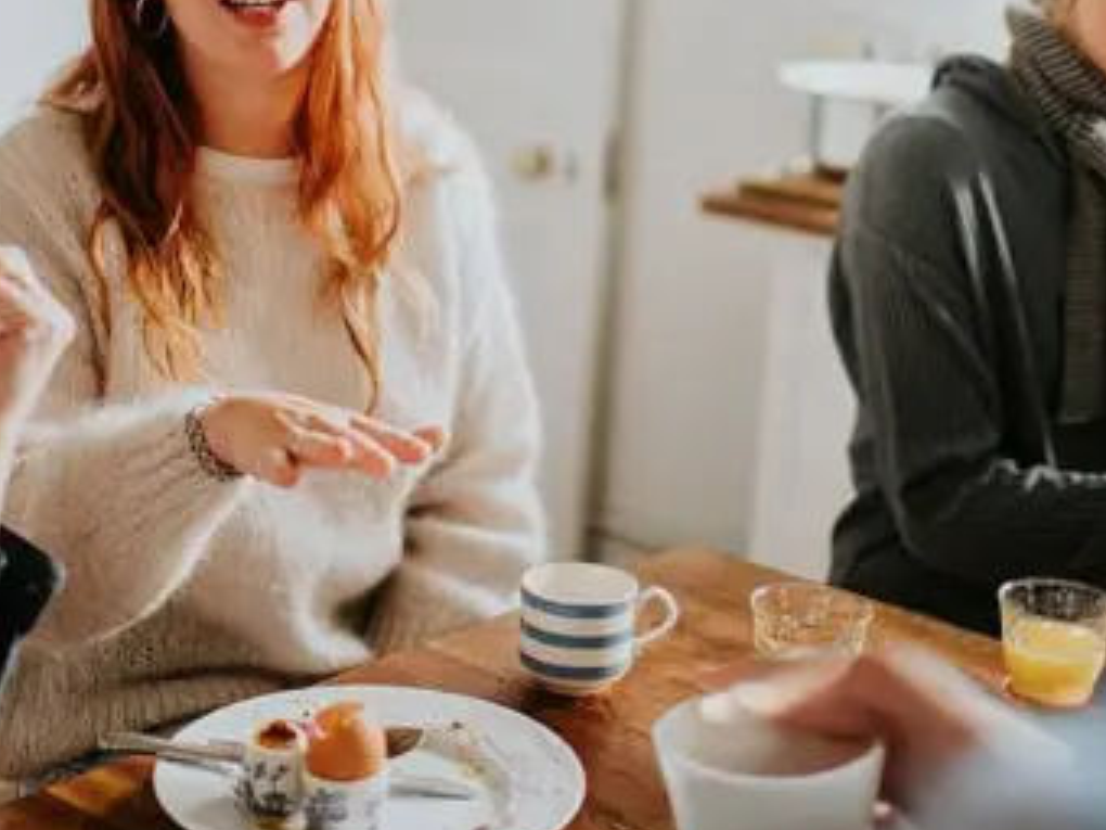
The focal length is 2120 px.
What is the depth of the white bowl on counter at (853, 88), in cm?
286.3
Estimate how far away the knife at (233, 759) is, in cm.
142.0
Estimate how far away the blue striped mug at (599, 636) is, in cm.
159.0
